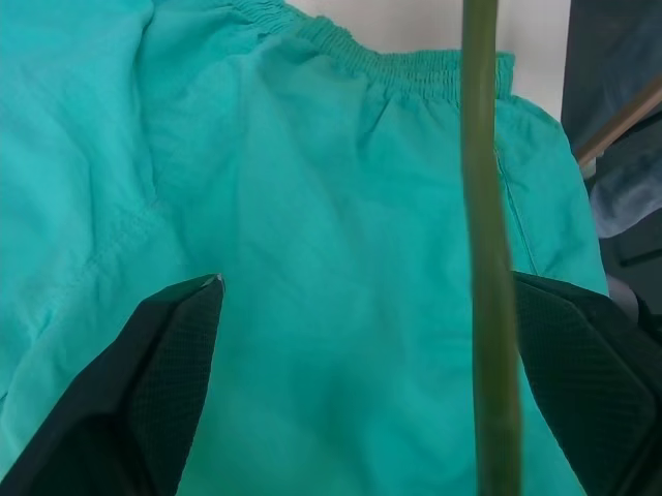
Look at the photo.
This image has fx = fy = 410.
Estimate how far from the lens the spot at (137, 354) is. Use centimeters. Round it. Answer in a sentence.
It's 7 cm away.
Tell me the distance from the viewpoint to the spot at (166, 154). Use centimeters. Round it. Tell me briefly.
19 cm, roughly.
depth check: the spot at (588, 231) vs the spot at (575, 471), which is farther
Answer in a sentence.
It would be the spot at (588, 231).
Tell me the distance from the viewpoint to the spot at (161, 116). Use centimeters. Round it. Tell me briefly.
Looks like 20 cm.
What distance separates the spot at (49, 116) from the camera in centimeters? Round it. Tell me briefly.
Estimated at 18 cm.
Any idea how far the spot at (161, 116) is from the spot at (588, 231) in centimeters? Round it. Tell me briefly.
About 23 cm apart.
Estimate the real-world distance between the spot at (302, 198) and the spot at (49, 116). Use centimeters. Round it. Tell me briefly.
Close to 12 cm.
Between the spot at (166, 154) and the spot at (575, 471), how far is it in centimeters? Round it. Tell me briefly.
Close to 19 cm.
